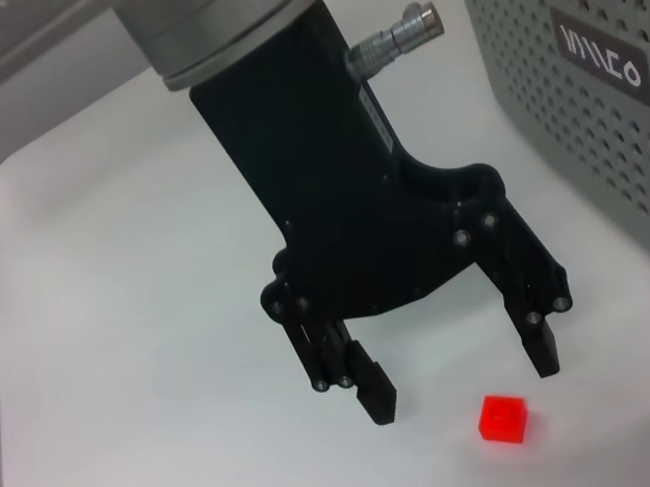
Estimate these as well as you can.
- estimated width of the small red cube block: 1.7 centimetres
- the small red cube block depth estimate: 28.6 centimetres
